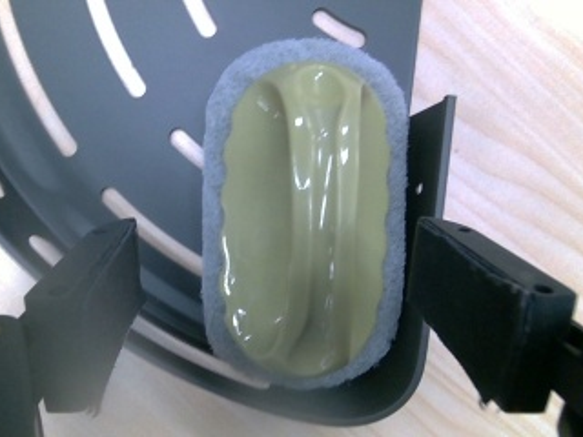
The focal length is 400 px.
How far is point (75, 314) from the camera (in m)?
0.07
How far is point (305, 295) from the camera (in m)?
0.13
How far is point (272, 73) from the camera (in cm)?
14.0
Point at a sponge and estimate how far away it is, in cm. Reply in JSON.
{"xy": [305, 219], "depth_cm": 12.8}
